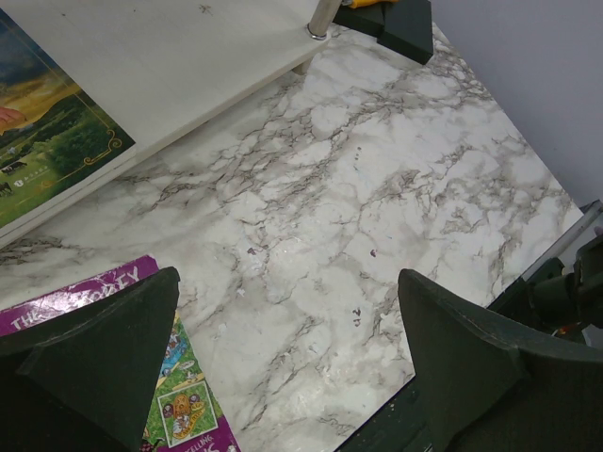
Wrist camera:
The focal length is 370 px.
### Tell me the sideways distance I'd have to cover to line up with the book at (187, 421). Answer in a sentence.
The horizontal offset in the image from the tool tip to the book at (187, 421) is 0.086 meters left.

